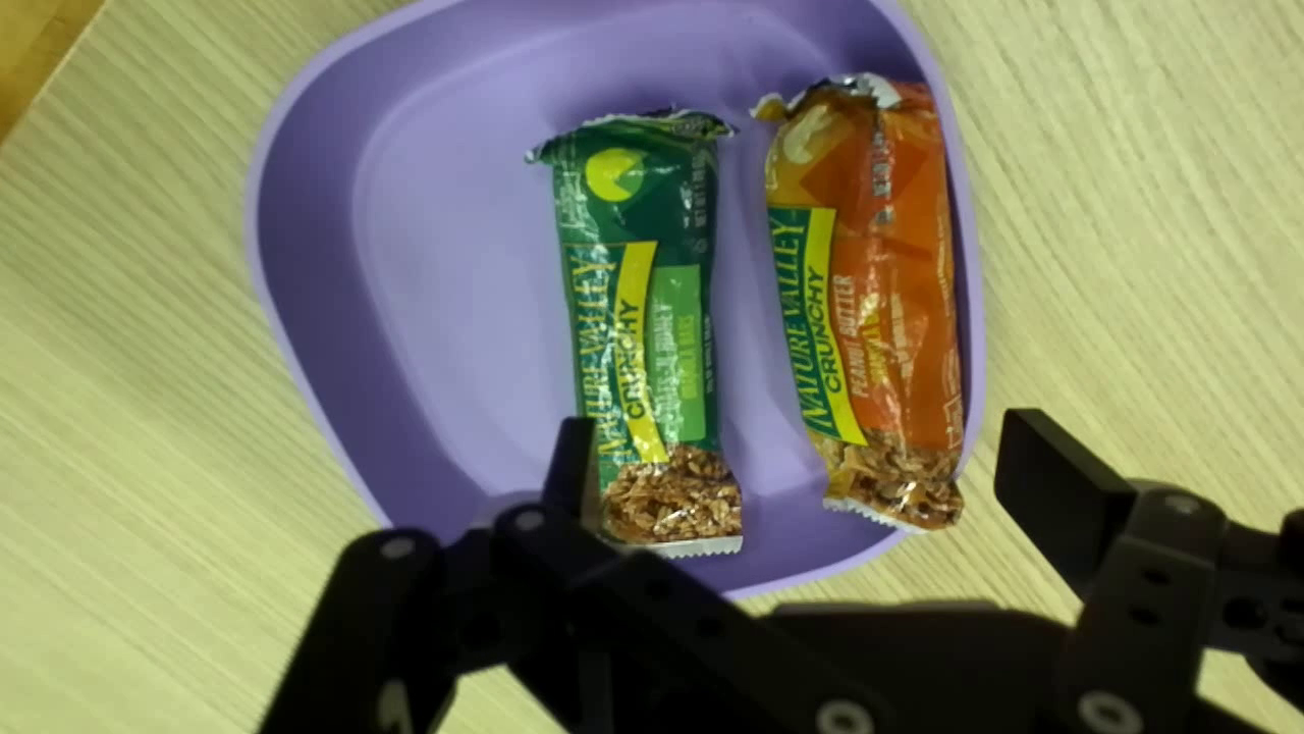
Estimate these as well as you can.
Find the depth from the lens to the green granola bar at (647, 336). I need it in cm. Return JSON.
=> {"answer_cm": 20.0}
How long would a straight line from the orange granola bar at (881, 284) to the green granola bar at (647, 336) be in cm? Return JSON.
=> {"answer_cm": 6.2}
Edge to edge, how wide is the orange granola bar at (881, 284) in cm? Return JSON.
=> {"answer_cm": 4.3}
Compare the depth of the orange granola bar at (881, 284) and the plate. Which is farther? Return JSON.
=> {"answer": "plate"}
